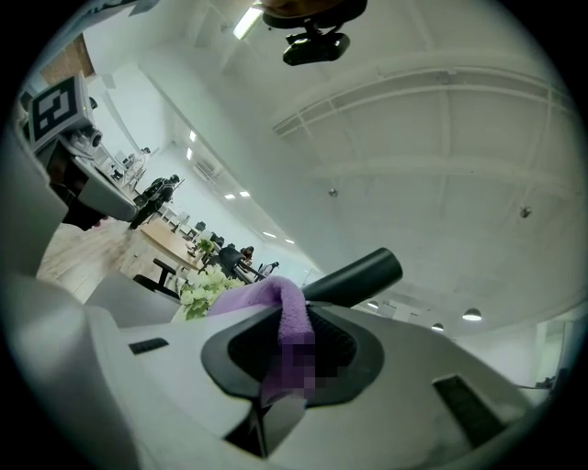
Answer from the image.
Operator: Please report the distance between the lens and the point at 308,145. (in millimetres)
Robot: 2552 millimetres
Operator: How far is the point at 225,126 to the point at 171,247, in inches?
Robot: 83.4 inches
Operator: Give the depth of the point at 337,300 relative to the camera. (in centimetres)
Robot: 13.0 centimetres
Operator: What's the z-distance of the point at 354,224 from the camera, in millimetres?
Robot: 3810 millimetres
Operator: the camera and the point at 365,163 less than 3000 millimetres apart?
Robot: yes
